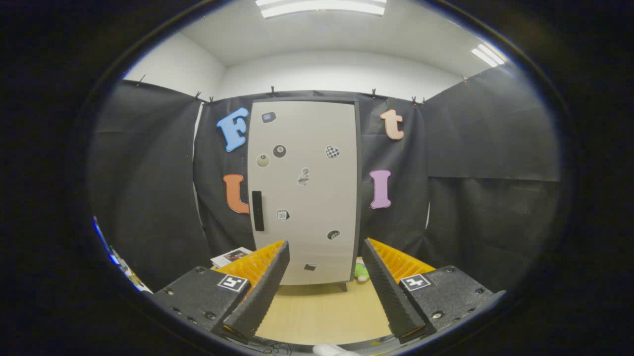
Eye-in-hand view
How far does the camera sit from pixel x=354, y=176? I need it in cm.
53.0
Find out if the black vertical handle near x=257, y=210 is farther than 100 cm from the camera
No
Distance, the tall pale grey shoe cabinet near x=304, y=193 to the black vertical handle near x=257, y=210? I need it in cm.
17.5
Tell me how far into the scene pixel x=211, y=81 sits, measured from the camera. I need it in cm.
126.3
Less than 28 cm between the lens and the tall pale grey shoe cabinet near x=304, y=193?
No
